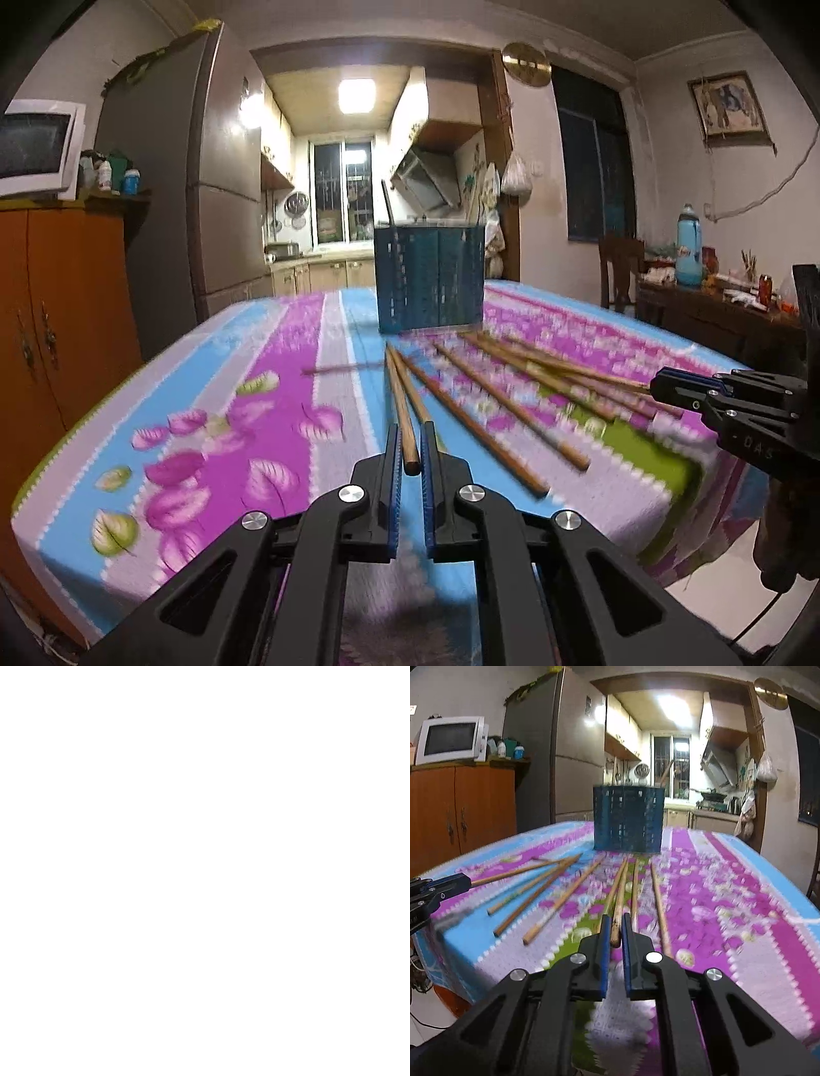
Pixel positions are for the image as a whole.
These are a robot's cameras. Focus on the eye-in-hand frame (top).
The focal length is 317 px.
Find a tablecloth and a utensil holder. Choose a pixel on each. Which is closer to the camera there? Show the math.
Tablecloth: at (246, 410), depth ≈ 22.6 cm
Utensil holder: at (429, 279), depth ≈ 38.5 cm
Compare the depths: 22.6 < 38.5
Closer: tablecloth
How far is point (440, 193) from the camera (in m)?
2.286
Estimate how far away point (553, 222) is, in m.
1.597
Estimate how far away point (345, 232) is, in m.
3.535
